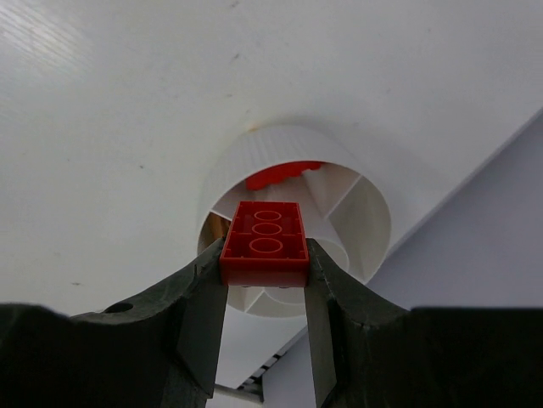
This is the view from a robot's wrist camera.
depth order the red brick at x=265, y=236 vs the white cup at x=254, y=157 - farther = The white cup
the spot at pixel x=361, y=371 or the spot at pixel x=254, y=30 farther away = The spot at pixel x=254, y=30
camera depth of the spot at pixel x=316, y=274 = 10 centimeters
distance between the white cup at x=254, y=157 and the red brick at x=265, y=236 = 10 centimeters
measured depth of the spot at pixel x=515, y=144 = 36 centimeters
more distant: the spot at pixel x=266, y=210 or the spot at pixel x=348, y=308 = The spot at pixel x=266, y=210
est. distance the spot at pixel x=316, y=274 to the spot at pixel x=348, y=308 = 3 centimeters
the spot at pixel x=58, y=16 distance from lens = 22 centimeters
